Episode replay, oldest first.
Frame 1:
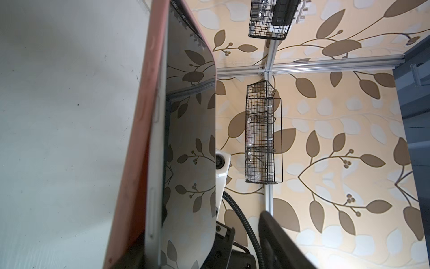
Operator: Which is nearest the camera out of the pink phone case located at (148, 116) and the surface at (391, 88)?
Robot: The pink phone case located at (148, 116)
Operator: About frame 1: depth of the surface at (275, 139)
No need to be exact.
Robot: 687 mm
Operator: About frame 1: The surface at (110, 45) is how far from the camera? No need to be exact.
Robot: 343 mm
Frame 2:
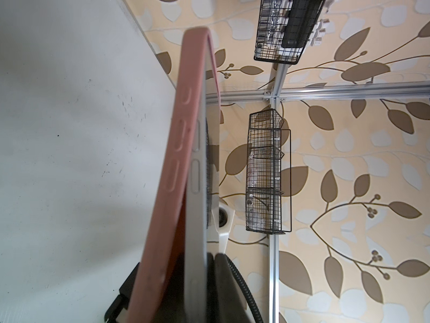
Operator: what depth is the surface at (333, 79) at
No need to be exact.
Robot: 700 mm
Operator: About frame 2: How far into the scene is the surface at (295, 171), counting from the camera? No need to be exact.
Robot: 706 mm
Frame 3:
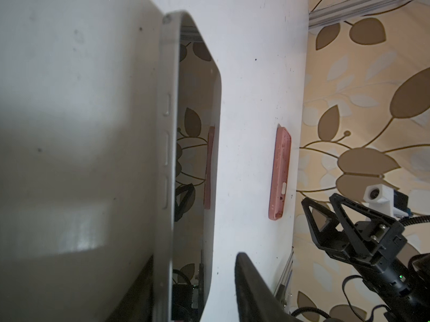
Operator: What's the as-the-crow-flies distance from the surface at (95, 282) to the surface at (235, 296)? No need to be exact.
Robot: 176 mm
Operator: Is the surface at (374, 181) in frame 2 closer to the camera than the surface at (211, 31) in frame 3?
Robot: No
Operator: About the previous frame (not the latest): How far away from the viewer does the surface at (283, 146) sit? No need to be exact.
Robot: 735 mm
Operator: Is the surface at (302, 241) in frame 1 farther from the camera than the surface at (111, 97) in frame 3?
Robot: Yes
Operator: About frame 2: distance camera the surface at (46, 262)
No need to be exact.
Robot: 265 mm
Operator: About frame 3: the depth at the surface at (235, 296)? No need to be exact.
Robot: 199 mm
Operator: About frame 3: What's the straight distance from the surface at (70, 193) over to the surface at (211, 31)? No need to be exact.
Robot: 121 mm
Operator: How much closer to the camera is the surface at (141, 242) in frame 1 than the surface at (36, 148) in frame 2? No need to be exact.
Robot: 181 mm
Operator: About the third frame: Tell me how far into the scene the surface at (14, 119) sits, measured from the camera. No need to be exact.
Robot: 44 mm
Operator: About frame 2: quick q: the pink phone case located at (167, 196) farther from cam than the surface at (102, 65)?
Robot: No
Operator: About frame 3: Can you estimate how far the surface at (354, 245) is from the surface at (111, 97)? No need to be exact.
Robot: 368 mm
